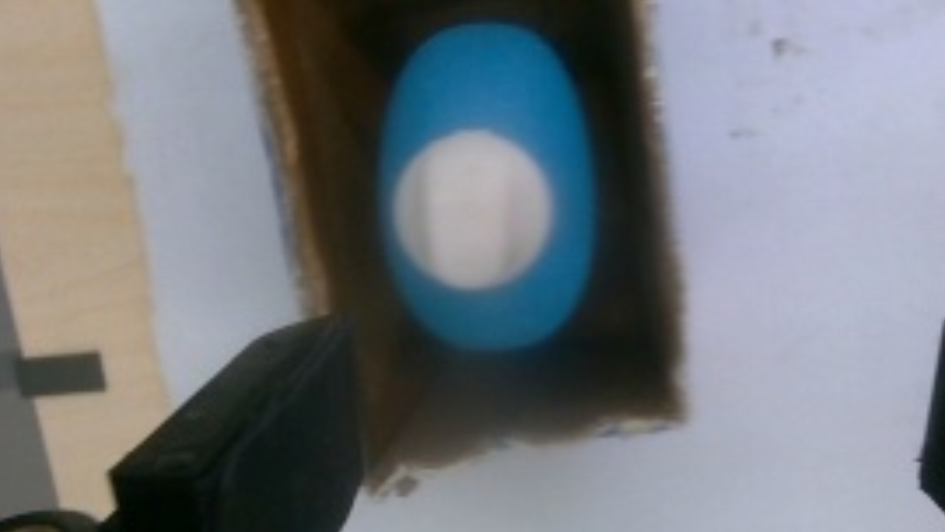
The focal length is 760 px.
[INFO] estimated 3D distance, the blue bottle at (491, 285) to the white cap at (474, 208) (inches): 0.7
[INFO] width of the white cap at (474, 208) (inches): 1.3
[INFO] the white cap at (474, 208) camera range (inches): 6.0
